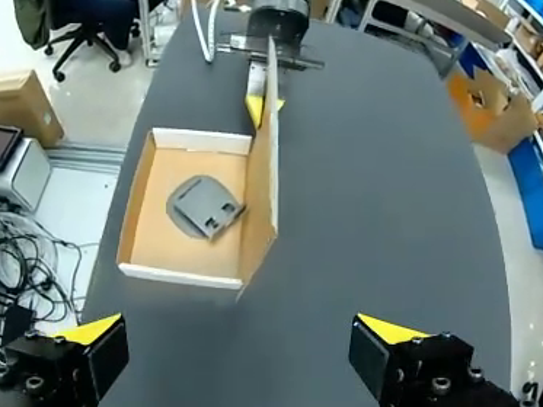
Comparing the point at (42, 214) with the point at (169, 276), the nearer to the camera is the point at (169, 276).
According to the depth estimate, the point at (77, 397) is 5.9 centimeters from the camera.
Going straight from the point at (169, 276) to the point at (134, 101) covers 137.7 centimeters.
